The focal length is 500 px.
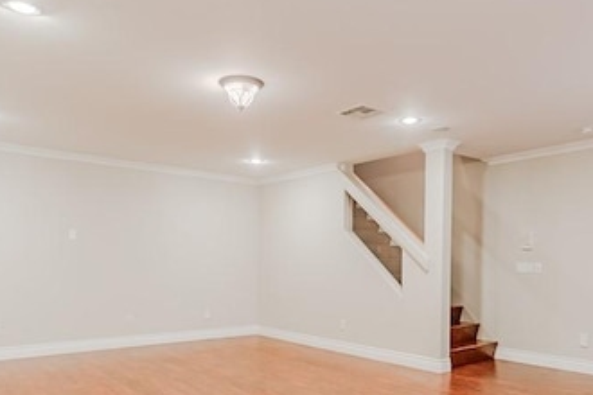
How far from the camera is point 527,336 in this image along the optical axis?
19.0ft

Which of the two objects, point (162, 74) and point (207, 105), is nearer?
point (162, 74)

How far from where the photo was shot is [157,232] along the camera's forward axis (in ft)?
23.4

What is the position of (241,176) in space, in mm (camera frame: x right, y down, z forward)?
(-846, -278, 7976)

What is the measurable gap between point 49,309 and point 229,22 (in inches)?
187

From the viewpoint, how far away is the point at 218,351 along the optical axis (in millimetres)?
6386

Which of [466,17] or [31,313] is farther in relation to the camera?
[31,313]

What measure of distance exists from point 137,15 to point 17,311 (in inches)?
178

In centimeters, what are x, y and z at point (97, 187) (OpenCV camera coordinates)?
(-259, -9, 672)

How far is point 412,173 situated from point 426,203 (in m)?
1.67

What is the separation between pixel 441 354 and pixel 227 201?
408 centimetres

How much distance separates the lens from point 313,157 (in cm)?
651

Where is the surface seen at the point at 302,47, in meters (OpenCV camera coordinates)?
(0.04, -0.90, 3.27)

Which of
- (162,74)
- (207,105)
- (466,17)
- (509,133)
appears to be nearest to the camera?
(466,17)

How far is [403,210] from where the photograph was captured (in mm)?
7368

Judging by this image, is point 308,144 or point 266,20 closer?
point 266,20

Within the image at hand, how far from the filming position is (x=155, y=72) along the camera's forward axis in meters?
3.73

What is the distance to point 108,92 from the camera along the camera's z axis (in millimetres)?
4177

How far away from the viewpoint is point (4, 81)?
13.1ft

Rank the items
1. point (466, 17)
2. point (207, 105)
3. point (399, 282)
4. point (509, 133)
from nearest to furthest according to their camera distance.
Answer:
point (466, 17) < point (207, 105) < point (509, 133) < point (399, 282)

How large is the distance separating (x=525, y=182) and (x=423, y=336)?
2.29 metres

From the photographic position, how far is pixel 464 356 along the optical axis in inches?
221

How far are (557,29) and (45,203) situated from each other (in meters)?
5.72
